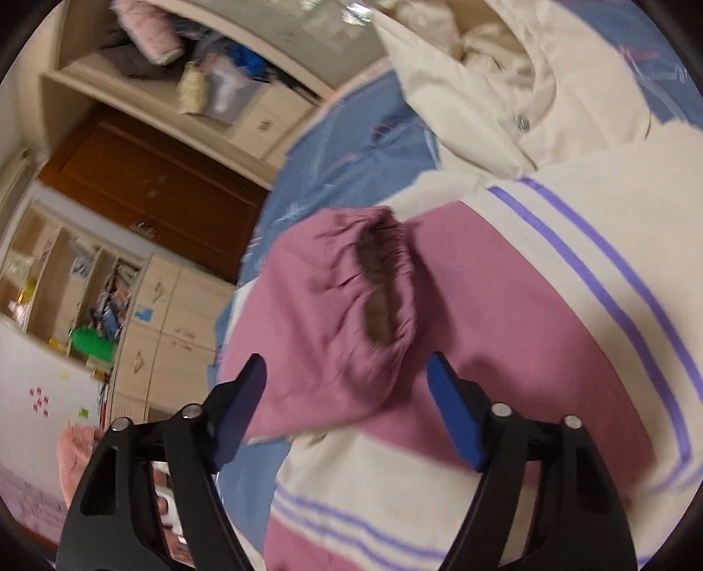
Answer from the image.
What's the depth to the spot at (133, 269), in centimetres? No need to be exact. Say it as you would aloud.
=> one hundred thirty-nine centimetres
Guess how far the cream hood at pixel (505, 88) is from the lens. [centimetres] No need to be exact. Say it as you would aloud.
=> fourteen centimetres
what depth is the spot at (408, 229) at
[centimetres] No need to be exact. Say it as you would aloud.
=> nineteen centimetres
